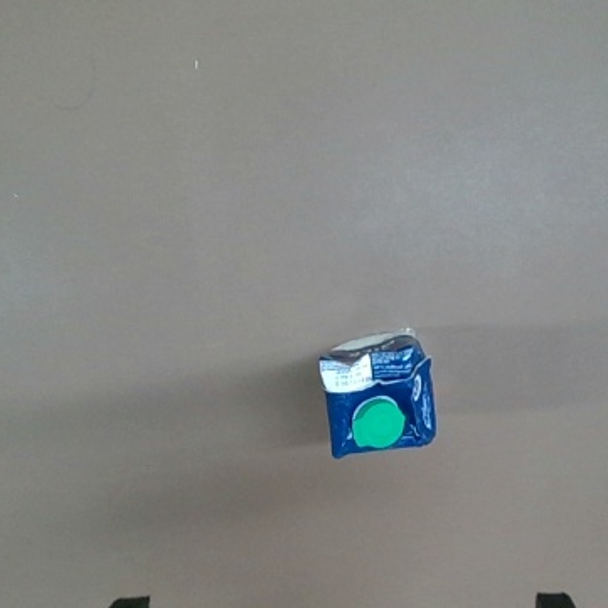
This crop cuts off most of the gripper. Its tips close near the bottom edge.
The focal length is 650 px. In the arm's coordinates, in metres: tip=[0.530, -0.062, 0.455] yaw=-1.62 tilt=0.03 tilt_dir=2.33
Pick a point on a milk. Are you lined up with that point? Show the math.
Milk: at (379, 406)
Going straight down, the gripper lands at: (372, 408)
Gap right in the image ~ 0.004 m
Gap up in the image ~ 0.000 m
Image right, in the arm's axes = (cos(yaw), sin(yaw)) = (cos(-1.62), sin(-1.62)) = (-0.049, -0.999)
Image up, in the arm's axes = (-sin(yaw), cos(yaw)) = (0.999, -0.049)
Move = gap right * image right + gap up * image up = 0.004 * (-0.049, -0.999) + 0.000 * (0.999, -0.049) = (0.000, -0.004) m
Goal = tip + move = (0.530, -0.062) + (0.000, -0.004) = (0.530, -0.066) m
Distance to move = sqrt(0.000**2 + (-0.004)**2) = 0.004 m
Lined up (within 0.02 m)? 0.004 < 0.02, so yes
